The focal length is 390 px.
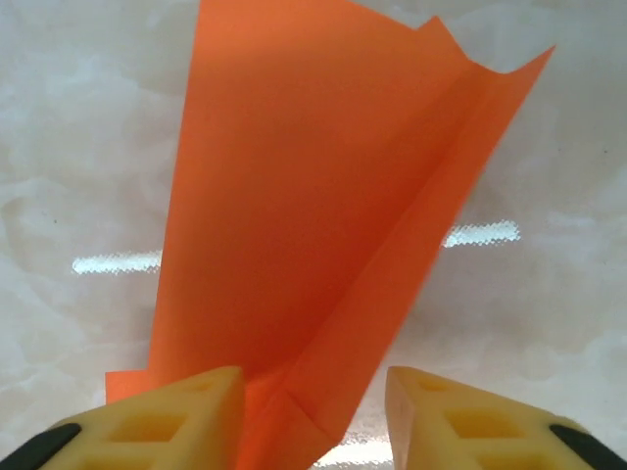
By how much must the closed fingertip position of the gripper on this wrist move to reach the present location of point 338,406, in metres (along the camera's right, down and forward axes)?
(0.006, 0.011, 0.012)

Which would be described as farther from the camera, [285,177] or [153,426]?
[285,177]

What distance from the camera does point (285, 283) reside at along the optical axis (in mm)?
109

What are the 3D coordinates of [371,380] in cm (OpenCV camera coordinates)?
(1.7, 4.2, 11.5)

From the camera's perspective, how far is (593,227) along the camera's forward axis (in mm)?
111

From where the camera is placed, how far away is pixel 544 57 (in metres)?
0.107

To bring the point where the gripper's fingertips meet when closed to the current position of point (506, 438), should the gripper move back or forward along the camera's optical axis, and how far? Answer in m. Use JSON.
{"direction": "back", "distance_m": 0.033}

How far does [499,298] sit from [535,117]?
0.053 meters

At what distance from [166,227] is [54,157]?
3.8cm

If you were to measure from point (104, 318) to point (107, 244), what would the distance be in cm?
2.3

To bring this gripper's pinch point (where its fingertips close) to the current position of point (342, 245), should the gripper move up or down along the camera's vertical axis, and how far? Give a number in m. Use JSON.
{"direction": "up", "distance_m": 0.034}

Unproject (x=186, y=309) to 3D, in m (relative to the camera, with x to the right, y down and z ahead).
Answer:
(-0.036, 0.020, 0.110)

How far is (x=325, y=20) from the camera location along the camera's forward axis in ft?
0.333

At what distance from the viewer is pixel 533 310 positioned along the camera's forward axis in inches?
4.46

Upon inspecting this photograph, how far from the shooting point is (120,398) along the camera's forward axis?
115mm

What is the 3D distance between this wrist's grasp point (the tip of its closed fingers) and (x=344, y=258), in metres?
0.035

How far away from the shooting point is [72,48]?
0.108 m

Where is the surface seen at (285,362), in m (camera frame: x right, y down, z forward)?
(-0.008, 0.036, 0.112)

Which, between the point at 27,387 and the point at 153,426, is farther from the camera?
the point at 27,387

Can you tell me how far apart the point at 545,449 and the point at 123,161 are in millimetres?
118

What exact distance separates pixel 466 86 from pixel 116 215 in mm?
105

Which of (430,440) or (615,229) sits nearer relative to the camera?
(430,440)

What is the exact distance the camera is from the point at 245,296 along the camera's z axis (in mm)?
109

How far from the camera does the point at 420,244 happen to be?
108 millimetres
